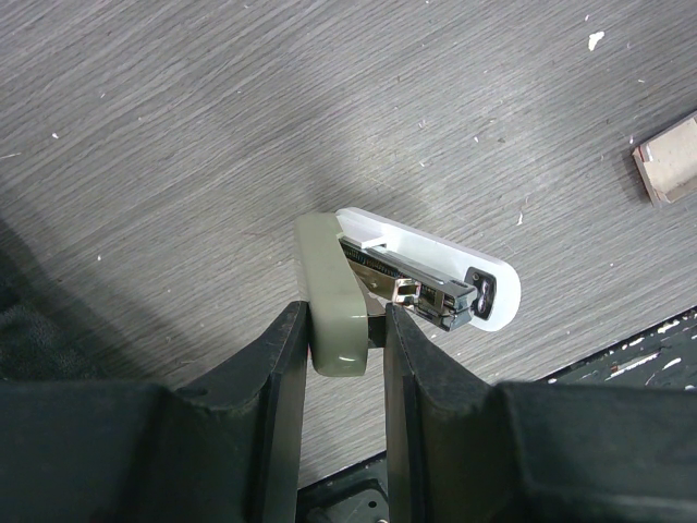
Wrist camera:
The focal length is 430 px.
Q1. What distance separates point [611, 339] from the camera? Round it.
A1. 29 centimetres from the camera.

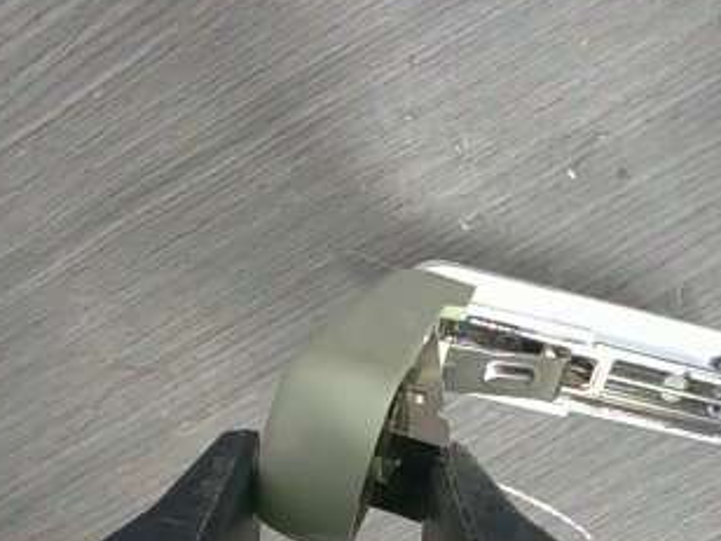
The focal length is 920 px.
Q2. What distance separates point [202, 214] from the camera? Round it.
A2. 27 centimetres from the camera.

